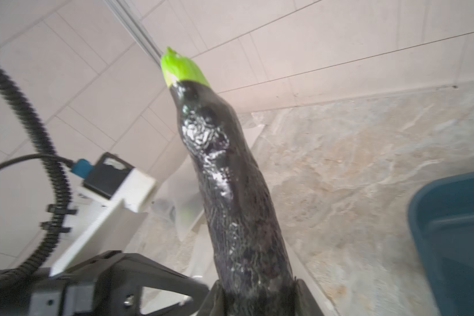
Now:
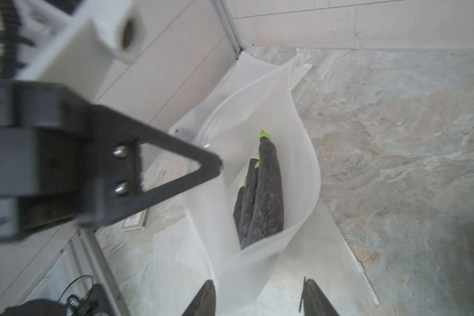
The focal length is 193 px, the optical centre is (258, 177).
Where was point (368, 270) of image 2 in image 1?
[338, 306]
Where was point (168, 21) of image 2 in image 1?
[139, 111]
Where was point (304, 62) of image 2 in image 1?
[258, 122]
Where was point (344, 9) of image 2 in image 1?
[280, 80]
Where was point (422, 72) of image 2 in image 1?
[349, 117]
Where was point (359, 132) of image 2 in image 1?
[310, 174]
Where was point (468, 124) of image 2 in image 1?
[391, 152]
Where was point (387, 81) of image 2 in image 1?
[325, 128]
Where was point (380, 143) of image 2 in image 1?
[328, 180]
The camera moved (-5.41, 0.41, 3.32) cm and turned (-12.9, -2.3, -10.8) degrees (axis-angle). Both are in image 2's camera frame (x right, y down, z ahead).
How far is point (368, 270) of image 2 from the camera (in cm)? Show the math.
Match in image 1: (338, 306)
Lens distortion: small, but non-square pixels can throw off triangulation
Depth ≈ 25.8 cm
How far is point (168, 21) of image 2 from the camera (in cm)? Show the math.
Match in image 1: (139, 111)
Lens distortion: small, but non-square pixels can throw off triangulation
Depth ≈ 54.1 cm
